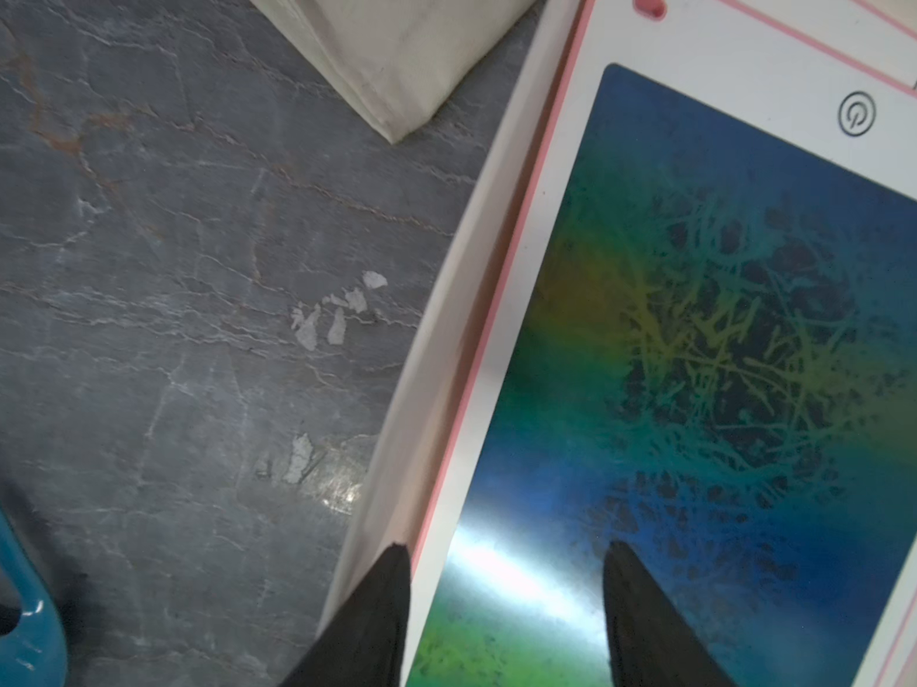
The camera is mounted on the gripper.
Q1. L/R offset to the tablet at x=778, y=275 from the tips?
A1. right by 9.3 cm

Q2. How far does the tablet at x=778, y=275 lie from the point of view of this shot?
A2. 13.1 cm

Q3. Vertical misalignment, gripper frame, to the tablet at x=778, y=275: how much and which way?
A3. up by 4.8 cm

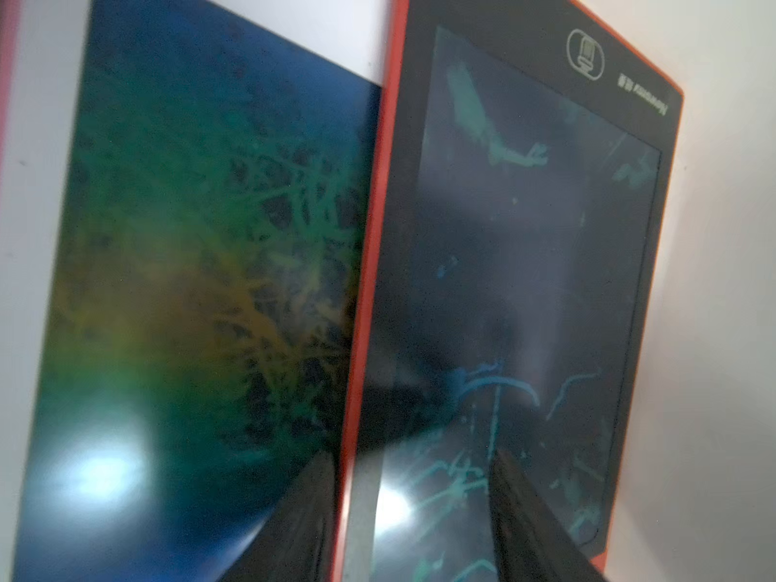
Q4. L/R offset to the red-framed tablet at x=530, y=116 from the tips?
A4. right by 4.2 cm

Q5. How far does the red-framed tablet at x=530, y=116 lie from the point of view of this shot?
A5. 10.7 cm

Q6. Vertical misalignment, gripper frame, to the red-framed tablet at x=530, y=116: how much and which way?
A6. up by 8.6 cm

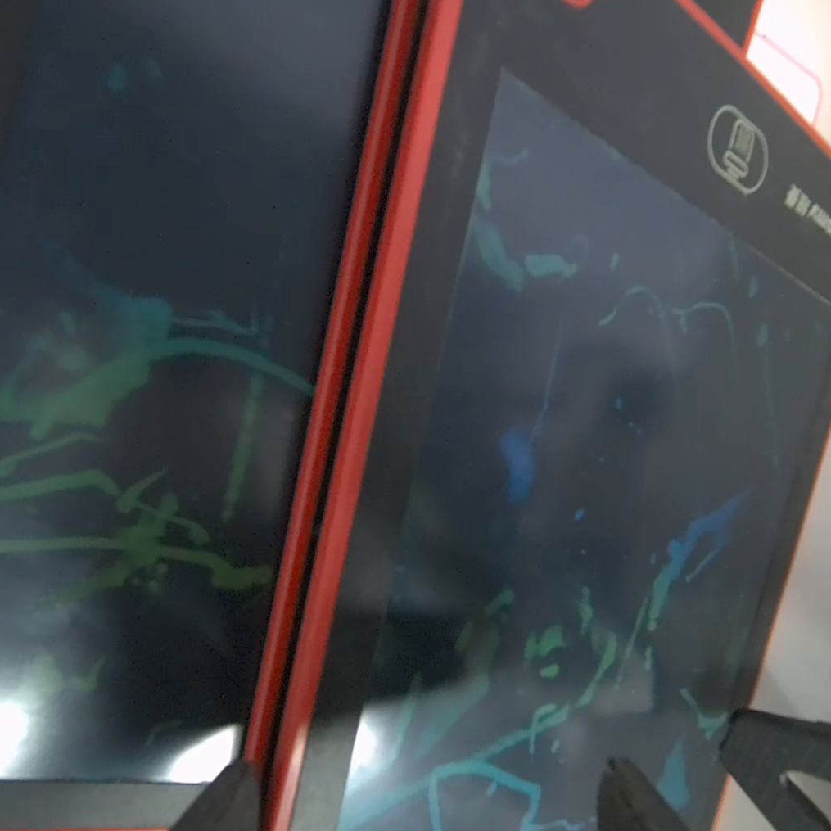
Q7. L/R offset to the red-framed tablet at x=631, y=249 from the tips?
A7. right by 4.6 cm

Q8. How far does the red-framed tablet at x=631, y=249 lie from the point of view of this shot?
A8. 11.8 cm

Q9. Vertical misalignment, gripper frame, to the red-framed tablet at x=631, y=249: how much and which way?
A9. up by 7.7 cm

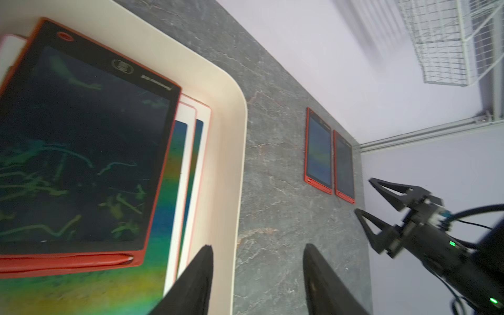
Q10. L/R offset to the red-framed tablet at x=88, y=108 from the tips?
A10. left by 17.8 cm

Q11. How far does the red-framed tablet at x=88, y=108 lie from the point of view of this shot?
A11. 18.9 cm

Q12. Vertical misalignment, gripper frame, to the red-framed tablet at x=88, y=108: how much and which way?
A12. up by 4.4 cm

